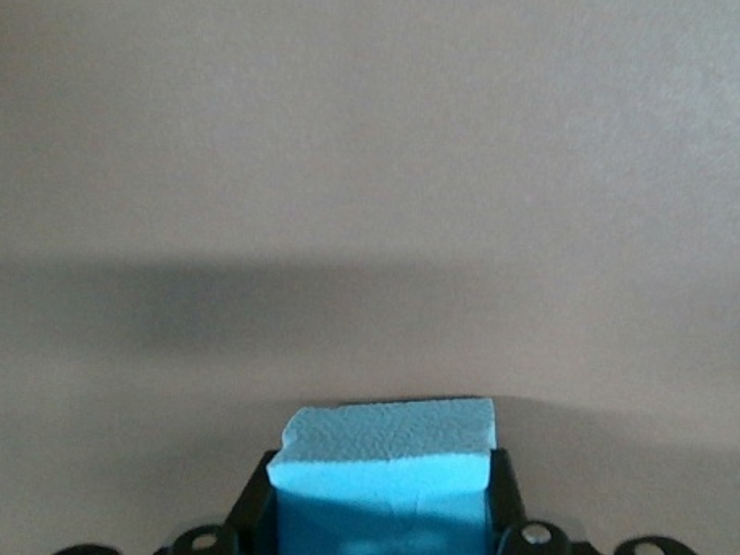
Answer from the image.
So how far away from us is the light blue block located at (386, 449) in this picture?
about 136 millimetres

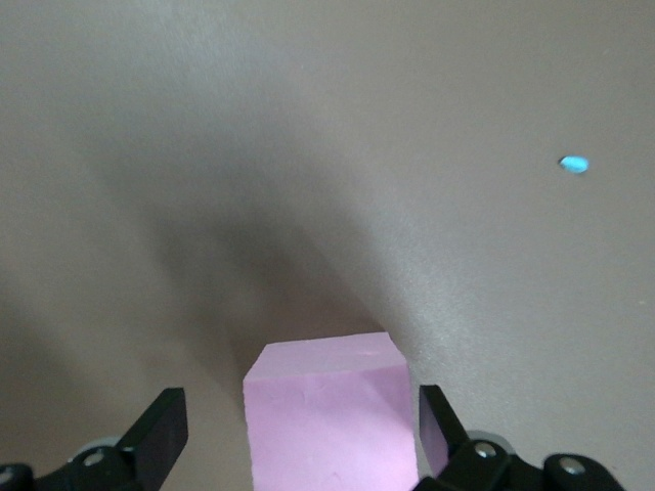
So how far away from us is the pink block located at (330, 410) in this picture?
about 141 millimetres

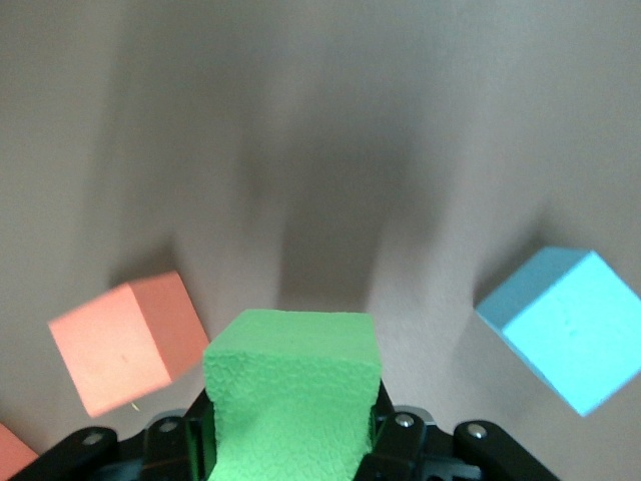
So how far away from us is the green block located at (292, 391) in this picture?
about 134 millimetres

